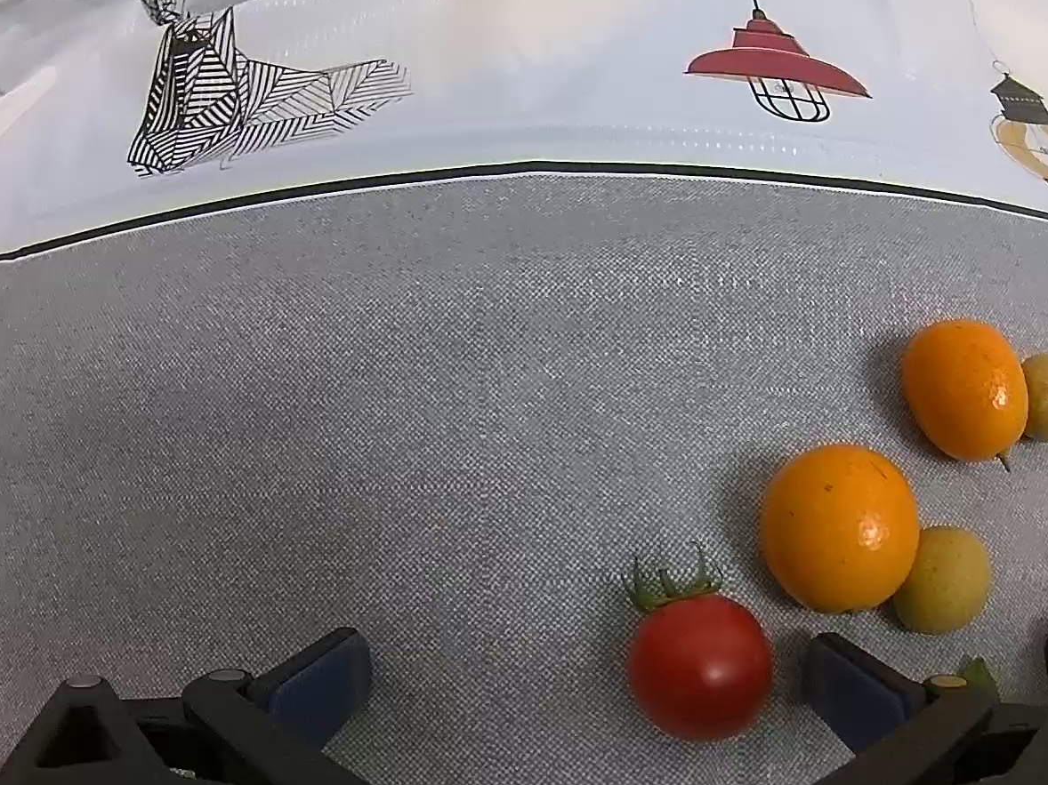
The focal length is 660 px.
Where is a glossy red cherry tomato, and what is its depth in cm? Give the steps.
Location: (697, 666)
Edge pixels: (628, 681), (773, 656)
Span in pixels = sqrt((773 - 628)^2 + (681 - 656)^2) = 147 px
Real span: about 3.1 cm
Distance = focal length * real span / span in pixels = 660 * 3.1 / 147 = 13.9 cm
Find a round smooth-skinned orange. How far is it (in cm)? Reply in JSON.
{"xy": [840, 553], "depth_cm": 13.4}
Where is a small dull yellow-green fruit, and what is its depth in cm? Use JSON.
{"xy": [942, 580], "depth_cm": 14.1}
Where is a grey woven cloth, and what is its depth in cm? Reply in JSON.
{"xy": [433, 435], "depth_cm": 16.5}
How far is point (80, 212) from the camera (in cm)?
19.0
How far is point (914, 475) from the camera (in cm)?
16.8
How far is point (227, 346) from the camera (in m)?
0.172
